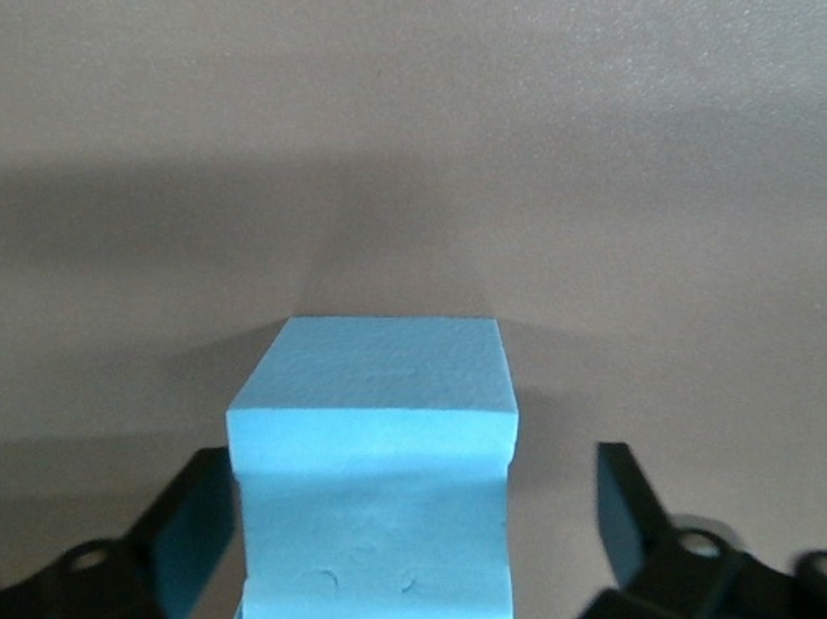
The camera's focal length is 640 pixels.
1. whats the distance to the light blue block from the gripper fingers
4.1 centimetres
